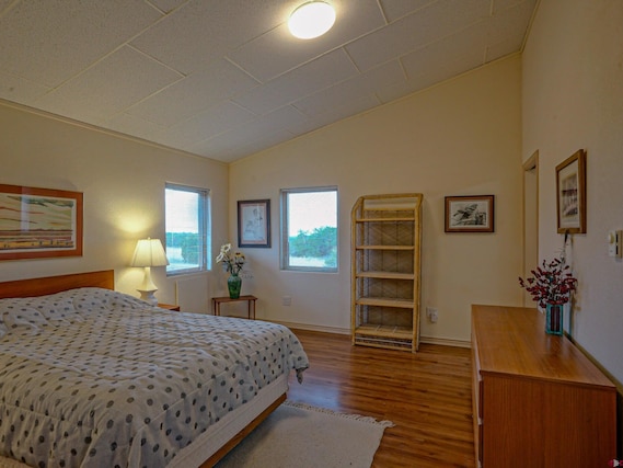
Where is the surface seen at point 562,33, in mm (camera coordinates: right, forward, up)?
(1541, 2429, 1234)

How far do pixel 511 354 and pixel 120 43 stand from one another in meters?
2.89

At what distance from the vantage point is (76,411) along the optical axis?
1.57 meters

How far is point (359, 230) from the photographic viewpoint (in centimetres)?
450

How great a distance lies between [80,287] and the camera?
324 cm

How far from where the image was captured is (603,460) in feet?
5.22

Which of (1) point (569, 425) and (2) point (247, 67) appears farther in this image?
(2) point (247, 67)

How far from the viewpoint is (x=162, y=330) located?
2.61 meters

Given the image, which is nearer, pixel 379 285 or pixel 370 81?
pixel 370 81

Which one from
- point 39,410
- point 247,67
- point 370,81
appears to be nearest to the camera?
point 39,410

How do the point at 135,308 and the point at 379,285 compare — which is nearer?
the point at 135,308

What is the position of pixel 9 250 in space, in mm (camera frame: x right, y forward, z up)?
(-2243, 2778, -122)

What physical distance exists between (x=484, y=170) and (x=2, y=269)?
171 inches

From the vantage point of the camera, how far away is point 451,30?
124 inches

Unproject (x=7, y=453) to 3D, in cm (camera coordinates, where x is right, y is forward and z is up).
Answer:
(-136, 167, -98)

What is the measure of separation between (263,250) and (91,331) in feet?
8.94

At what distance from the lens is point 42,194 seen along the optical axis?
9.77 ft

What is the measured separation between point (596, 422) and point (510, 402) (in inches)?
12.0

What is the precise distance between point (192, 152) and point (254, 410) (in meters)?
3.20

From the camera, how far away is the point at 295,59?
9.92 feet

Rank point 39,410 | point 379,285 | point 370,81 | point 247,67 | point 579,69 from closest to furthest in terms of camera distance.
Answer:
point 39,410 → point 579,69 → point 247,67 → point 370,81 → point 379,285

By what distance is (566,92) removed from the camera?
92.9 inches

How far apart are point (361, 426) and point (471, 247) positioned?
2.35 m
